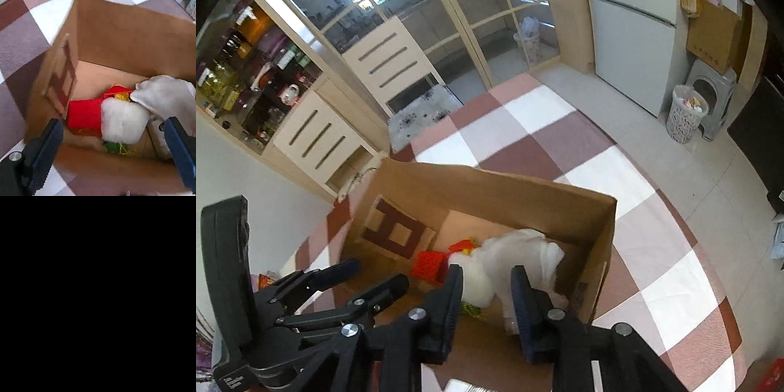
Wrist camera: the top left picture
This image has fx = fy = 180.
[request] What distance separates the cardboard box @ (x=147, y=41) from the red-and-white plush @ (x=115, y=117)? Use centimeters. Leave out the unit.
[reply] 11.1
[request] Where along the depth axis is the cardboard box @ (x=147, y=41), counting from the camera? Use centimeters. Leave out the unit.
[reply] 19.4
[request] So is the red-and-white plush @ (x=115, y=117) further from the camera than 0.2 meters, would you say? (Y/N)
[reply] Y.
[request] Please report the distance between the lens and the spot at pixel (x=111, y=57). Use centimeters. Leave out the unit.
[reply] 25.8
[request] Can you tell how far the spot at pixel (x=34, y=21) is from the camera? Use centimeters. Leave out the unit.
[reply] 31.6
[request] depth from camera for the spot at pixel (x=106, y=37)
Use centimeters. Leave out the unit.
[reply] 20.7
